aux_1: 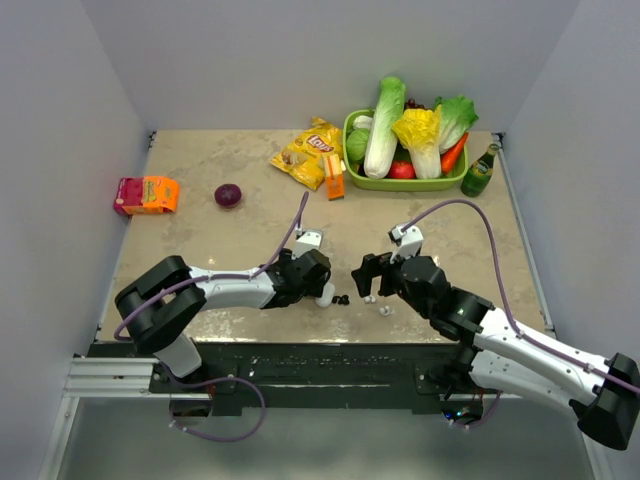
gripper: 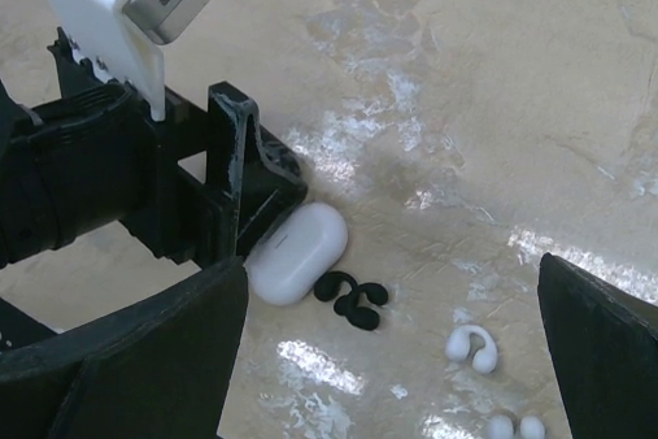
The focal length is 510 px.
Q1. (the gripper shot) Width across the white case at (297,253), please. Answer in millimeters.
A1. 38 mm.

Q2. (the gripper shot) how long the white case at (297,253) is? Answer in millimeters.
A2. 66 mm.

